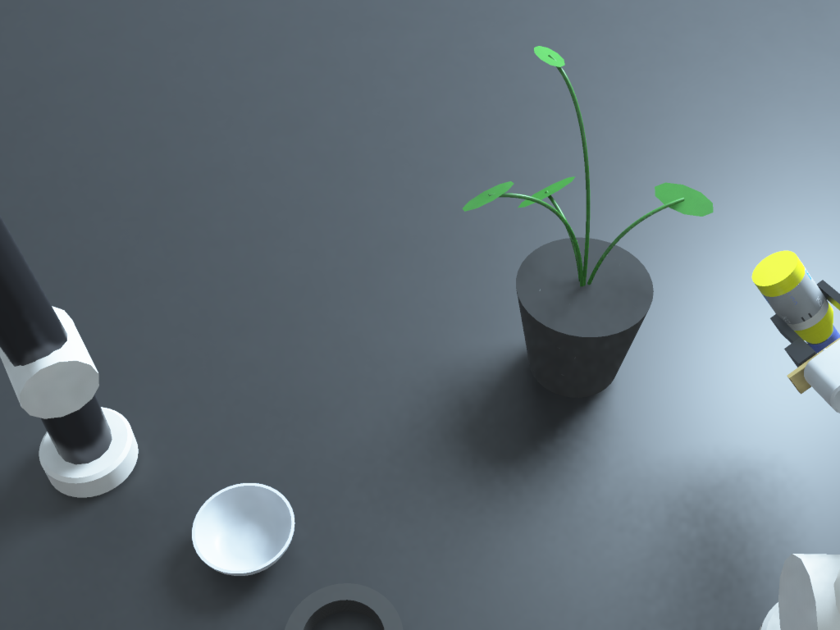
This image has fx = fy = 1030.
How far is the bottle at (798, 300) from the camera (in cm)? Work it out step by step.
Real size ≈ 4.4 cm
Edge pixels: (777, 315), (817, 287)
Size in pixels = √((817 - 777)² + (315 - 287)²) = 49 px
Distance from the camera = focal length · real size / size in pixels = 1030 · 4.4 / 49 = 92.5 cm
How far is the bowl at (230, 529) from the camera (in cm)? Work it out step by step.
Real size ≈ 9.7 cm
Edge pixels: (192, 529), (293, 529)
Size in pixels = 293 - 192 = 101 px
Distance from the camera = focal length · real size / size in pixels = 1030 · 9.7 / 101 = 98.9 cm
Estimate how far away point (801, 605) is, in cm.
82.5
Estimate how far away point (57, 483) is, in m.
1.041
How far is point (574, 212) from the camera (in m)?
1.324
